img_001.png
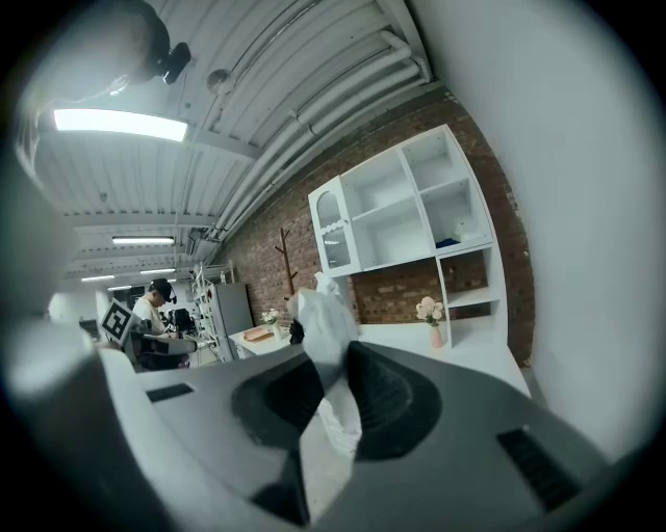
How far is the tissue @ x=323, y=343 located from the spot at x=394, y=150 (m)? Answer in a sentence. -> From the tissue @ x=323, y=343 to the spot at x=394, y=150 it is 1.032 m.
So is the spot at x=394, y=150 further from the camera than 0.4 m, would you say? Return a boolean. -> true
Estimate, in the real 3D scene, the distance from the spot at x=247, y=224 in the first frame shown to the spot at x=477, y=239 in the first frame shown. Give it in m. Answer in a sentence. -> The actual distance between the spot at x=247, y=224 in the first frame shown and the spot at x=477, y=239 in the first frame shown is close to 2.965 m.
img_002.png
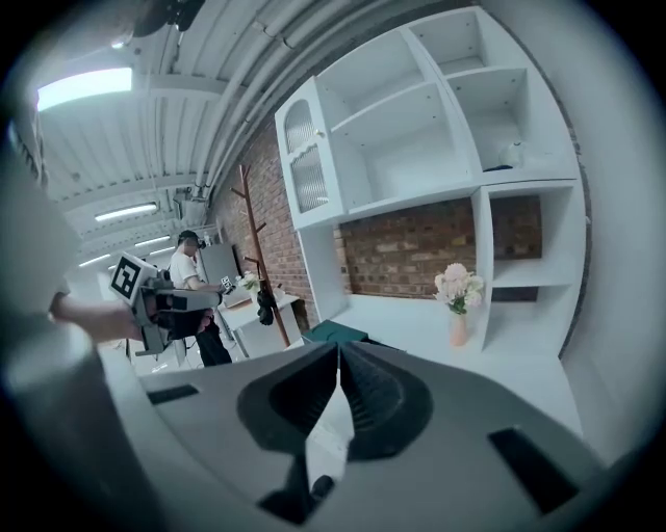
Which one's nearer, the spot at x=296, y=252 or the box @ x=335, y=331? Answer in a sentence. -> Measured from the camera, the closer of the spot at x=296, y=252 and the box @ x=335, y=331 is the box @ x=335, y=331.
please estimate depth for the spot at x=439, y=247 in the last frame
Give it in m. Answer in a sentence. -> The camera is separated from the spot at x=439, y=247 in the last frame by 0.638 m.
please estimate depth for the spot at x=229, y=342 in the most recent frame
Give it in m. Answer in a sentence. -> The camera depth at the spot at x=229, y=342 in the most recent frame is 2.052 m.
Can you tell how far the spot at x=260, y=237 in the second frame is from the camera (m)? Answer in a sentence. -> The z-distance from the camera to the spot at x=260, y=237 in the second frame is 1.630 m.
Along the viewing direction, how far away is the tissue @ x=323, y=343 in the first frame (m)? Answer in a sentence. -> The tissue @ x=323, y=343 in the first frame sits 0.092 m from the camera.
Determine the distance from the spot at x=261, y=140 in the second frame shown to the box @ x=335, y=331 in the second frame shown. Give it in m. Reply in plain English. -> Straight-line distance, the spot at x=261, y=140 in the second frame shown to the box @ x=335, y=331 in the second frame shown: 1.805 m.
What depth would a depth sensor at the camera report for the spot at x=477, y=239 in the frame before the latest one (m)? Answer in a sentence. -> The spot at x=477, y=239 in the frame before the latest one is at a depth of 0.572 m.
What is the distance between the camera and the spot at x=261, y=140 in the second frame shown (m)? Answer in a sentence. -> Relative to the camera, the spot at x=261, y=140 in the second frame shown sits at a depth of 1.233 m.
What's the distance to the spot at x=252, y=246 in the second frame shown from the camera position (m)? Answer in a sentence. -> The camera sees the spot at x=252, y=246 in the second frame shown at a depth of 1.844 m.
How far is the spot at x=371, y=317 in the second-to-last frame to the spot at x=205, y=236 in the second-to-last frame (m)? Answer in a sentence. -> The real-world distance between the spot at x=371, y=317 in the second-to-last frame and the spot at x=205, y=236 in the second-to-last frame is approximately 3.872 m.
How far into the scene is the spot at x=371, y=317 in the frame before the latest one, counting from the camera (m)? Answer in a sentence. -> Along the camera's viewing axis, the spot at x=371, y=317 in the frame before the latest one is 1.247 m out.
